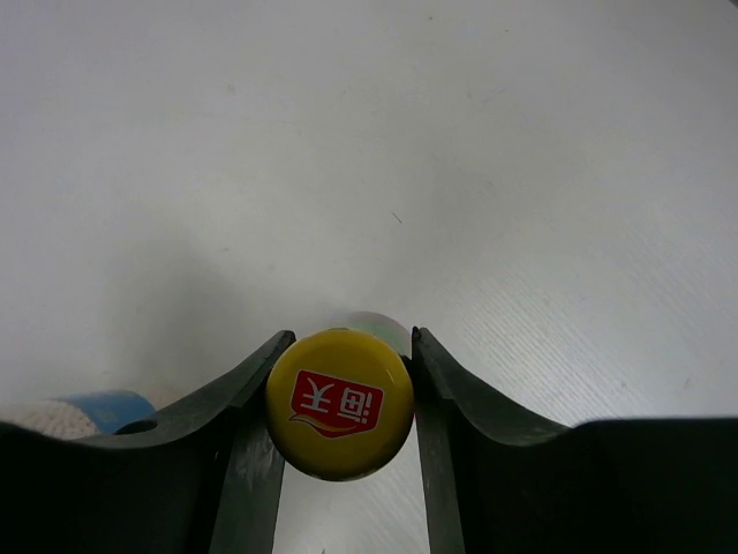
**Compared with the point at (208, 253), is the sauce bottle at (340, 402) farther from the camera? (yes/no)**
No

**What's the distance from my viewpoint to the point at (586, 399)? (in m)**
0.272 metres

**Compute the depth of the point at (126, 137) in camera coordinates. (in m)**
0.317 metres

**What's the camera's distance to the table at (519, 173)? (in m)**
0.295 metres

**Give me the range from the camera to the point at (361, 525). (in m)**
0.269 metres

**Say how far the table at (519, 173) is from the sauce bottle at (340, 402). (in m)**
0.242 metres

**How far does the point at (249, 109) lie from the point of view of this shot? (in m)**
0.314 metres

